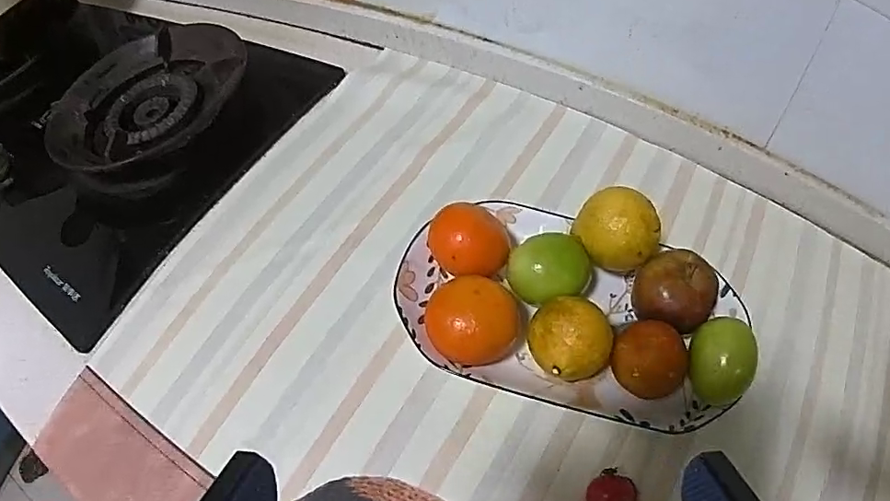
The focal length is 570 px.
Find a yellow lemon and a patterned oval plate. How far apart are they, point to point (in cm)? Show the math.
Yellow lemon: at (617, 227), depth ≈ 38.9 cm
Patterned oval plate: at (666, 422), depth ≈ 37.1 cm
Difference in the image plane ≈ 13.9 cm
Depth difference = 38.9 − 37.1 = 1.8 cm
Total distance = √(difference in the image plane² + depth difference²) = √(13.9² + 1.8²) = 14.0 cm
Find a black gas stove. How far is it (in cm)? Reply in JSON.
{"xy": [140, 133], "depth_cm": 49.6}
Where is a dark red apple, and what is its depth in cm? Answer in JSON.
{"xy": [674, 287], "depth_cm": 38.0}
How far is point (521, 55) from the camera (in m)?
0.540
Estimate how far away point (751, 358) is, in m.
0.355
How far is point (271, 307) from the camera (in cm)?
43.2
